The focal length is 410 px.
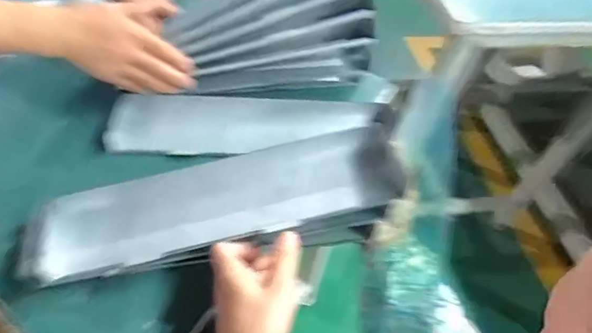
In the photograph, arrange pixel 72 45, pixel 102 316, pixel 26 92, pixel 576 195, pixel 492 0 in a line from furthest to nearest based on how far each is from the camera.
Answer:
pixel 576 195 > pixel 492 0 > pixel 26 92 > pixel 72 45 > pixel 102 316

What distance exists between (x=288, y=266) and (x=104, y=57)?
0.28 meters

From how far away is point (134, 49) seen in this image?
41.4 centimetres

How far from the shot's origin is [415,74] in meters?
1.68

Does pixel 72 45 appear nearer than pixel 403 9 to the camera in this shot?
Yes

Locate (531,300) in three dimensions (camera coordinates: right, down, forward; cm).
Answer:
(70.2, 40.0, 130.6)

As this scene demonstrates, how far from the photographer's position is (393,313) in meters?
0.42

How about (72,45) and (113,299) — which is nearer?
(113,299)

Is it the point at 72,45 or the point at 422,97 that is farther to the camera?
the point at 422,97

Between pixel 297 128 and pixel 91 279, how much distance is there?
0.28 metres

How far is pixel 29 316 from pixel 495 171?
1613mm

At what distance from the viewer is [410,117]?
5.668ft

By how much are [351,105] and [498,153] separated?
1.32 meters

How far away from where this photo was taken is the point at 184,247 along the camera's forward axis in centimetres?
36.1

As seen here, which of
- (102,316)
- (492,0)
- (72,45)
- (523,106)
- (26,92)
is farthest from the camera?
(523,106)

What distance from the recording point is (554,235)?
1.31 metres

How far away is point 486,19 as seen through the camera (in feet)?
3.43

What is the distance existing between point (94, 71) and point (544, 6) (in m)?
1.06

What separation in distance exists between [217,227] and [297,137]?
0.19 m

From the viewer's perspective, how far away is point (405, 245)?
44.1 centimetres

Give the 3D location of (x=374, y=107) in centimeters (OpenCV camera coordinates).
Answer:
(9.6, -7.5, 51.6)

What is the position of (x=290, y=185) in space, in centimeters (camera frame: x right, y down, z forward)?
(-0.6, 1.8, 39.8)

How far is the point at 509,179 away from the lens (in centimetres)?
151.6
